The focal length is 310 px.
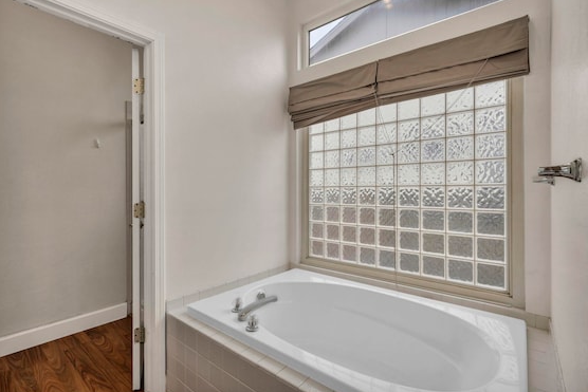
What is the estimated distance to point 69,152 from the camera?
2.39 meters

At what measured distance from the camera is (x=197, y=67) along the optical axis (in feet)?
6.22

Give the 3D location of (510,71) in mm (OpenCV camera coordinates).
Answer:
(1096, -636, 1621)

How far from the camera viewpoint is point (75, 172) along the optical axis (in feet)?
7.99

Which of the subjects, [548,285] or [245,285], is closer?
[548,285]

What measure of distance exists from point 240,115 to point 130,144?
1.23 m

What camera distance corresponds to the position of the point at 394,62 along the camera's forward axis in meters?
2.00

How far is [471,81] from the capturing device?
1731 mm

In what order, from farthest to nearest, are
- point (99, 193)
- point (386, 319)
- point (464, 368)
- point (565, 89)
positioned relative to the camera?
point (99, 193) > point (386, 319) > point (464, 368) > point (565, 89)

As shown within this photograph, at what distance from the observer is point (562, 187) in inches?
45.4

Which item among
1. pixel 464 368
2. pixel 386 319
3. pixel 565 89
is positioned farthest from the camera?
pixel 386 319

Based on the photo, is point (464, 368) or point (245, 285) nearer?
point (464, 368)

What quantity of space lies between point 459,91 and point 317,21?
123 centimetres

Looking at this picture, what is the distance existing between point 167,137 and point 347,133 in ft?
4.23

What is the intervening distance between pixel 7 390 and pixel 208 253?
135 centimetres

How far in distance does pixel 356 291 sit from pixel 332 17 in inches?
78.6

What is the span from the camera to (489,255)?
5.95ft

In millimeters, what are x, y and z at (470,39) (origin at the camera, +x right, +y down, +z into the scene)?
(964, -862, 1740)

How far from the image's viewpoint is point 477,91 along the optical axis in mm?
1826

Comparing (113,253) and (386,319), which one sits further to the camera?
(113,253)

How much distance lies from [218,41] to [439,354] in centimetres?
224

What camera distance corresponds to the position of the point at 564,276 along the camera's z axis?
3.74 ft

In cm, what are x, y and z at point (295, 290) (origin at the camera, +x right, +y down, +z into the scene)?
(1, 65, 219)
